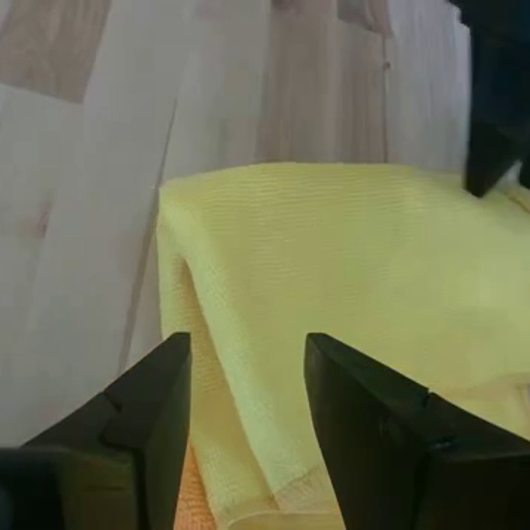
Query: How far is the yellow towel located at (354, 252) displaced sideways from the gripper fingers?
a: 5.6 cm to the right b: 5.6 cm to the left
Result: a
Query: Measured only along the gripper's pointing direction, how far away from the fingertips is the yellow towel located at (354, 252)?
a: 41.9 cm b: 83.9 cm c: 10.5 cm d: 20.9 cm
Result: c
